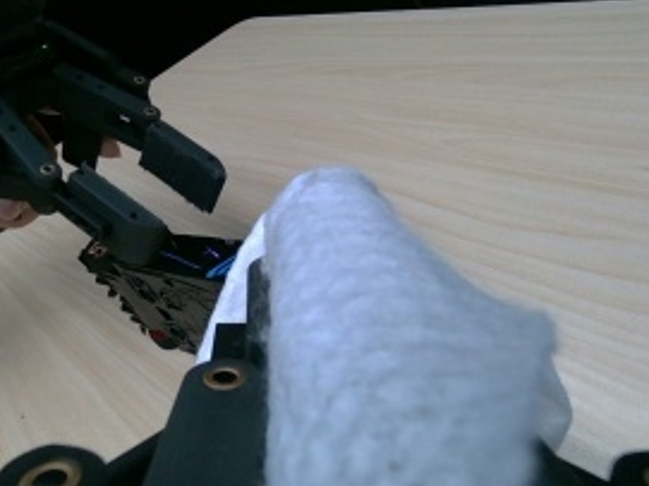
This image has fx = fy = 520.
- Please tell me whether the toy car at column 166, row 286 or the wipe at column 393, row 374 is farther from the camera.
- the toy car
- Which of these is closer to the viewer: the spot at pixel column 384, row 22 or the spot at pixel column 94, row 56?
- the spot at pixel column 94, row 56
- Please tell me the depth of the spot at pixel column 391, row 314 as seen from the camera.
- 7.9 centimetres
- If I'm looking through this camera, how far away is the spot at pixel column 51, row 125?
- 23.3 centimetres
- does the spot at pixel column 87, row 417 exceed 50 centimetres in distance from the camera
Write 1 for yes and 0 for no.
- 0
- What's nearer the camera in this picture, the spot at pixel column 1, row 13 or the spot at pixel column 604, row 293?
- the spot at pixel column 1, row 13
